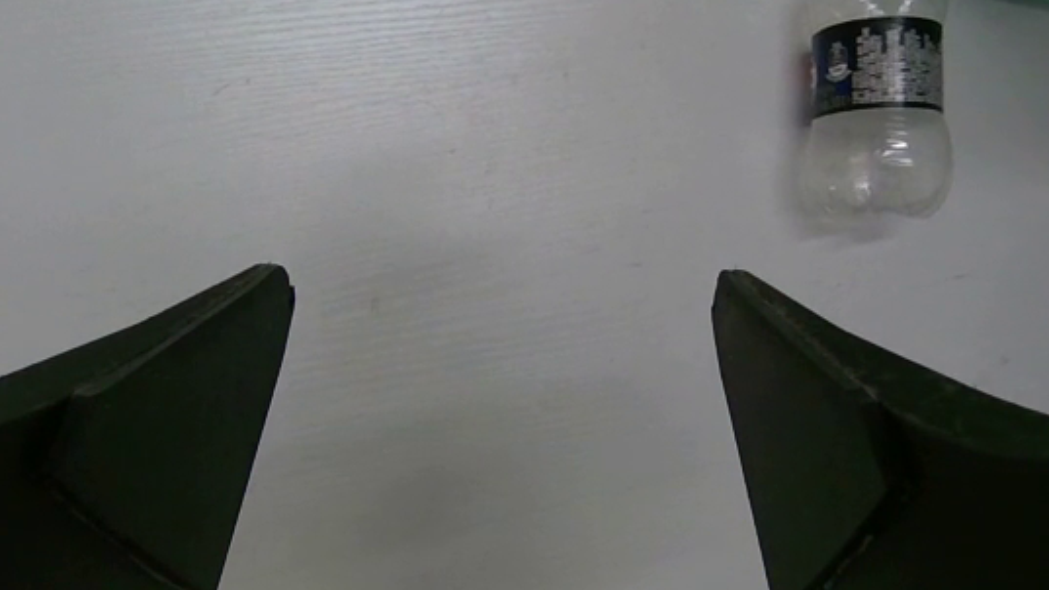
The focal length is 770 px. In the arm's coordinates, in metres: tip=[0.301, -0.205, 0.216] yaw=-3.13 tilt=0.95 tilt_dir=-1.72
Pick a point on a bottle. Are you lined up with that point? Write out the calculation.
Bottle: pixel (876, 157)
Going straight down, the gripper lands at: (420, 254)
Error right in the image ≈ 0.193 m
Error up in the image ≈ 0.043 m
Image right, in the arm's axes = (cos(yaw), sin(yaw)) = (cos(-3.13), sin(-3.13)) = (-1.000, -0.012)
Image up, in the arm's axes = (-sin(yaw), cos(yaw)) = (0.012, -1.000)
Move = error right * image right + error up * image up = 0.193 * (-1.000, -0.012) + 0.043 * (0.012, -1.000) = (-0.192, -0.045) m
Goal = tip + move = (0.301, -0.205) + (-0.192, -0.045) = (0.109, -0.250) m
Length of the move = sqrt((-0.192)^2 + (-0.045)^2) = 0.197 m
Lined up (within 0.02 m)? 0.197 >= 0.02, so no
